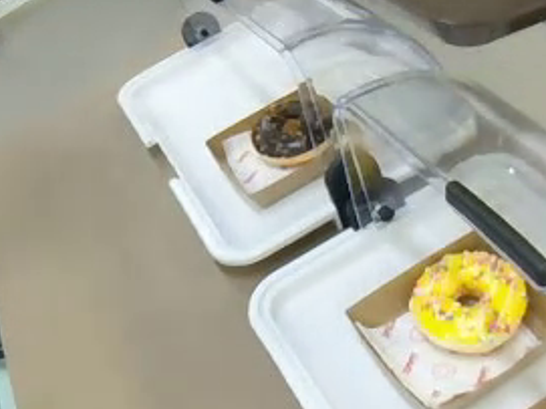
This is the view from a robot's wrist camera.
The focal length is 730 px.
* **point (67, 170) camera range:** 976 millimetres
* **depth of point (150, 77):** 1036 millimetres
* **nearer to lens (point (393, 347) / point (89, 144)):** point (393, 347)
